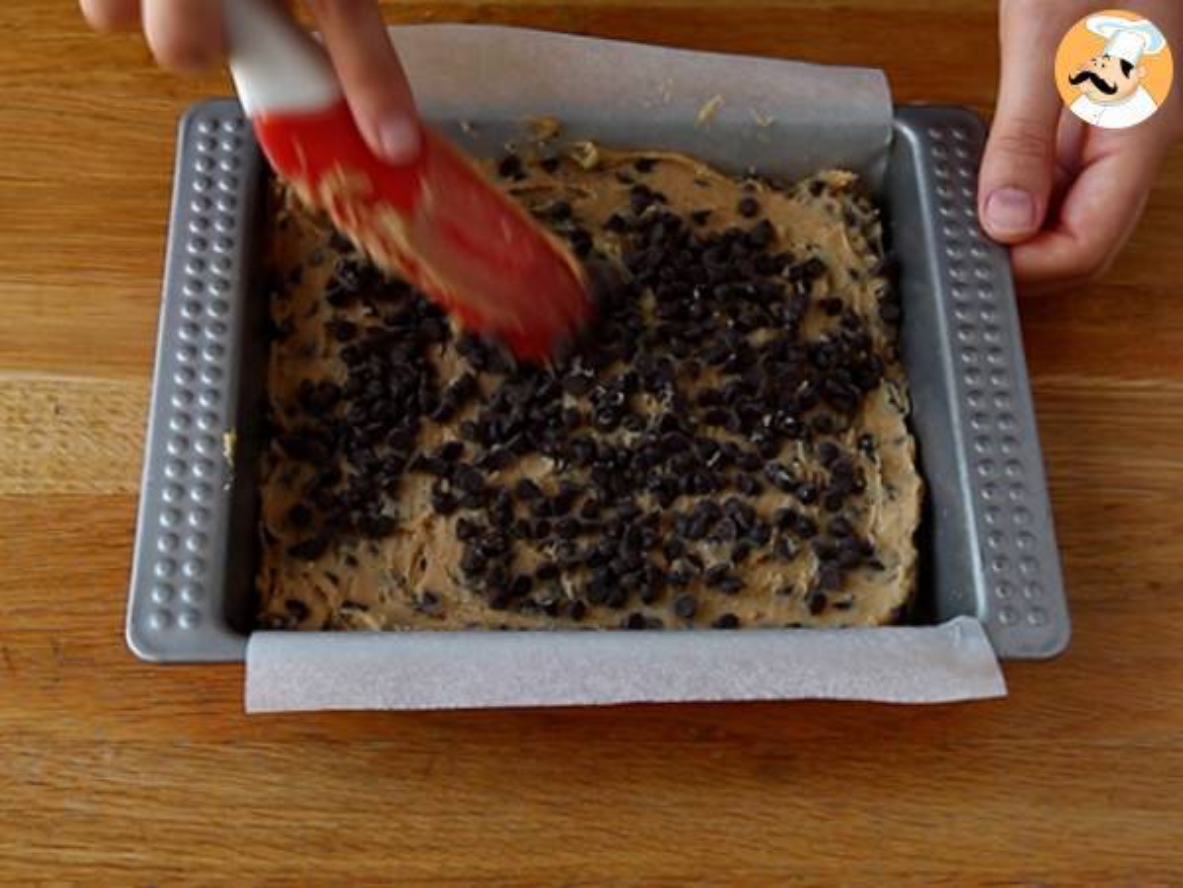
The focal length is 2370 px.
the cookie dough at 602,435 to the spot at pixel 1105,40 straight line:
22 centimetres
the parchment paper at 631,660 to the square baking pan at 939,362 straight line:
15 centimetres
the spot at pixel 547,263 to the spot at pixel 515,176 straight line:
8 centimetres
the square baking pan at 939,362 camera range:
77 centimetres
